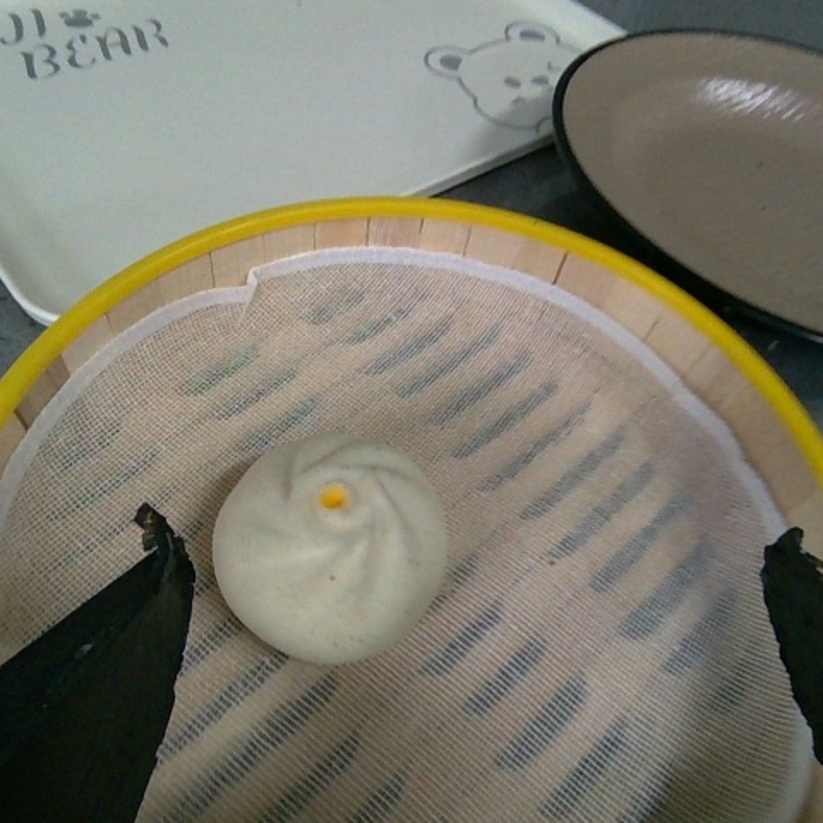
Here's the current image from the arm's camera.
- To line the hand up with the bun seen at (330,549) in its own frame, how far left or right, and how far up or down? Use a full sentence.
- Aligning the claw with the bun seen at (330,549) in the tool frame takes 27 mm left and 31 mm down.
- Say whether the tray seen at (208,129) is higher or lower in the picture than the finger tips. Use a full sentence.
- In the picture, the tray seen at (208,129) appears higher than the finger tips.
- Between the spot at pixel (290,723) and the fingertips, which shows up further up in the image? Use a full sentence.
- In the image, the fingertips appear further up.
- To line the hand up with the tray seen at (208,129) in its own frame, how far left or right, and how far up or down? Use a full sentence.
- The in-plane displacement from the gripper axis to the tray seen at (208,129) amounts to 107 mm left and 26 mm up.
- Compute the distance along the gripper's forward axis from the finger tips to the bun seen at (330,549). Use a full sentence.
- The bun seen at (330,549) lies ahead of the gripper tips, along the gripper axis, by 40 mm.
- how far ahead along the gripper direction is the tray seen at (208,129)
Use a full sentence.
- Projected onto the approach axis, the distance from the fingertips to the tray seen at (208,129) comes to 283 mm.
